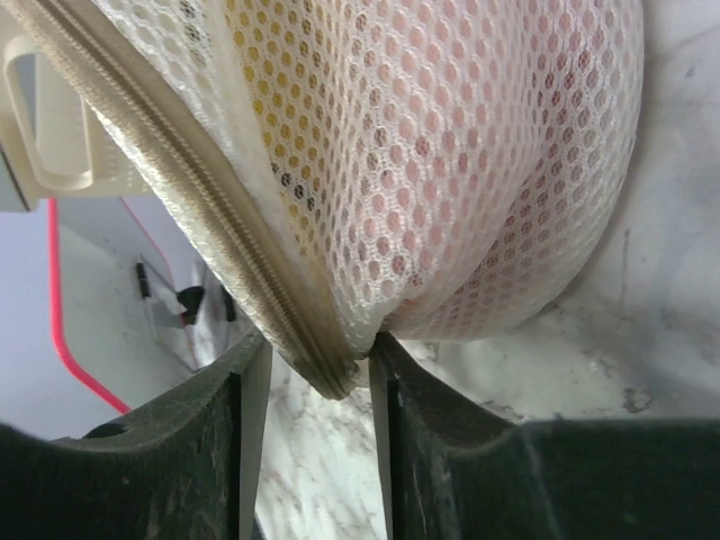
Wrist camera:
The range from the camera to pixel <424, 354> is 22 cm.
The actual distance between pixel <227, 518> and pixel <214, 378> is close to 3 cm.
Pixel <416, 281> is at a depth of 10 cm.
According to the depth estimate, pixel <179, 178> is 9 cm from the camera.
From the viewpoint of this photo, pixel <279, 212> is 10 cm away.
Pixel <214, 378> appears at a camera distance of 10 cm.
